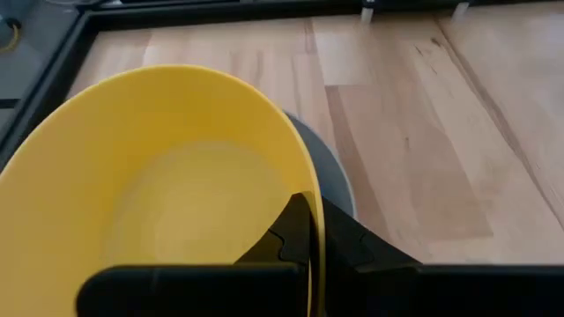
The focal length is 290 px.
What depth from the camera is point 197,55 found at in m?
0.29

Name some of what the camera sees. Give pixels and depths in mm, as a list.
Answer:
- grey bowl (330, 172): 155 mm

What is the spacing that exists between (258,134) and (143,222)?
0.230ft

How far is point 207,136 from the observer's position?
0.14m

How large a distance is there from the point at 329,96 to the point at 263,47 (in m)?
0.09

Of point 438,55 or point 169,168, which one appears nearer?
point 169,168

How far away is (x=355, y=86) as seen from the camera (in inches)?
10.25

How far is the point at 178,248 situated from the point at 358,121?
0.17 m

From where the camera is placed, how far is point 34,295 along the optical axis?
10.6 cm

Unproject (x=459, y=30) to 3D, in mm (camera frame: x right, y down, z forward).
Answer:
(189, -141, 305)

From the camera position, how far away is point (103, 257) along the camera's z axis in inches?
5.10

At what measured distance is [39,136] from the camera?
111mm

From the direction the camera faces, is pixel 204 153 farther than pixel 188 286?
Yes

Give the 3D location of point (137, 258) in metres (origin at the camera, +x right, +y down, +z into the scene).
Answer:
(-0.068, 0.045, 0.130)

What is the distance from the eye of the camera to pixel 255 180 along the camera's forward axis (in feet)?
0.44

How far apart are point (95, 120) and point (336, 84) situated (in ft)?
0.65

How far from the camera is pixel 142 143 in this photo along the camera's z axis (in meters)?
0.14

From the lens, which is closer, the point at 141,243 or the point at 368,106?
the point at 141,243
